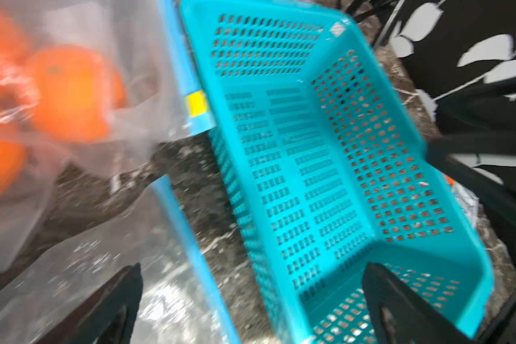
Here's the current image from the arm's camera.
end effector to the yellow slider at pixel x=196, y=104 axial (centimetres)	7.8
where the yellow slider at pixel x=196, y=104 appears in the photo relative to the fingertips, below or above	above
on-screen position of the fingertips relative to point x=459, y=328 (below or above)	above
